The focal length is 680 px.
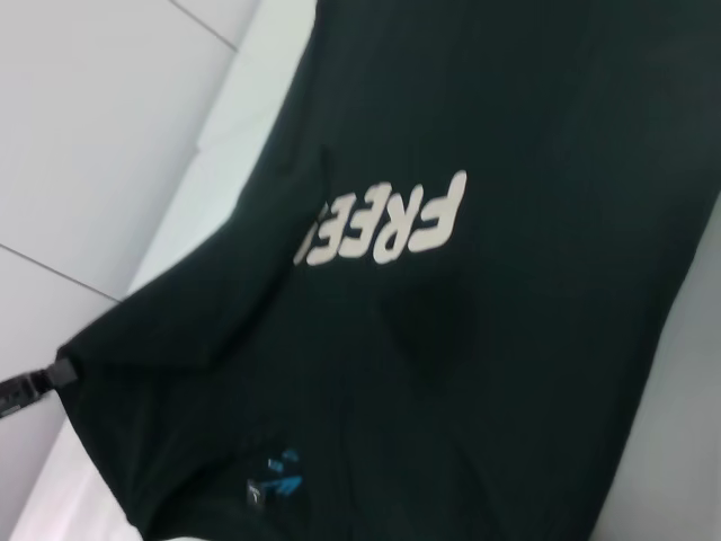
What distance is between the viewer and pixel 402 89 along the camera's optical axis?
51.0 cm

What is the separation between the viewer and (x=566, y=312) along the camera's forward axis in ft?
0.96

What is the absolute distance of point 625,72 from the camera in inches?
13.01

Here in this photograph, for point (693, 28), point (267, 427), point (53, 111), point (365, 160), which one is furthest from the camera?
point (53, 111)

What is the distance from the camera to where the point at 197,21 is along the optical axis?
3.174ft

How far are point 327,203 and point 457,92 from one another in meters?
0.13

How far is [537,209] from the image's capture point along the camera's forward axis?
33.4 cm

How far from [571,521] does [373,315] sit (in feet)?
0.58

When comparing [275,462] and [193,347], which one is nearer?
[275,462]

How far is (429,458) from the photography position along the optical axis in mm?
314

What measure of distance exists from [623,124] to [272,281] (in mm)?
280

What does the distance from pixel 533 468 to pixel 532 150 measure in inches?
6.59

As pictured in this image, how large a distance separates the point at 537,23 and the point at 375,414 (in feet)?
0.81

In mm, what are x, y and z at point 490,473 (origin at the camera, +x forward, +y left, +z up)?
(283, -51, -83)

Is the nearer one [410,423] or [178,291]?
[410,423]

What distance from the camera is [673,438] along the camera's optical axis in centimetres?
24.5

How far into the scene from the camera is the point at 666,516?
236 millimetres

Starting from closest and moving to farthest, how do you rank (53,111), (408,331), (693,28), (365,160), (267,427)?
(693,28)
(408,331)
(267,427)
(365,160)
(53,111)

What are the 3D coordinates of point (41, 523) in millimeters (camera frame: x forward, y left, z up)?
(689, 326, -251)

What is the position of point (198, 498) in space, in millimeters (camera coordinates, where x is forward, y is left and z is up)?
(446, 109, -147)

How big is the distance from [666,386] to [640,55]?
0.539 feet

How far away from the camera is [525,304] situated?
311 mm
